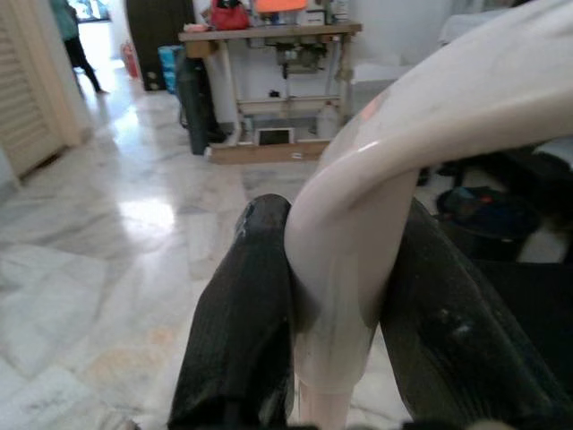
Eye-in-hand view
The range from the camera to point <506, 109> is 5.9 cm.
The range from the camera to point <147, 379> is 95.0 cm.
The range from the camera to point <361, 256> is 6.2 cm.
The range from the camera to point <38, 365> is 100.2 cm.
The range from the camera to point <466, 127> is 6.4 cm.
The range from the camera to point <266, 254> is 7.0 cm.
